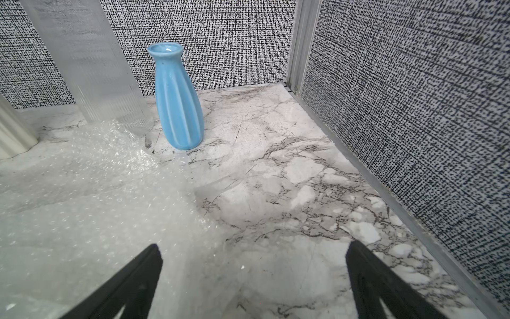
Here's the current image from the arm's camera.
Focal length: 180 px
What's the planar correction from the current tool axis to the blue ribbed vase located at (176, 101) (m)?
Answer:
Approximately 0.089 m to the left and 0.044 m up.
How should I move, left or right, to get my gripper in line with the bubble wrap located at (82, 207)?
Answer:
Left, as far as I can tell.
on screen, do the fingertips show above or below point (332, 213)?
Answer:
The fingertips appear below point (332, 213) in the photo.
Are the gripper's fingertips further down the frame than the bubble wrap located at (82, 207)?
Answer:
Yes.
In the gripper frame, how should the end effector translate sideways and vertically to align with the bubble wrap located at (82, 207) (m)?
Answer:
The in-plane displacement from the gripper axis to the bubble wrap located at (82, 207) amounts to 0.194 m to the left and 0.057 m down.
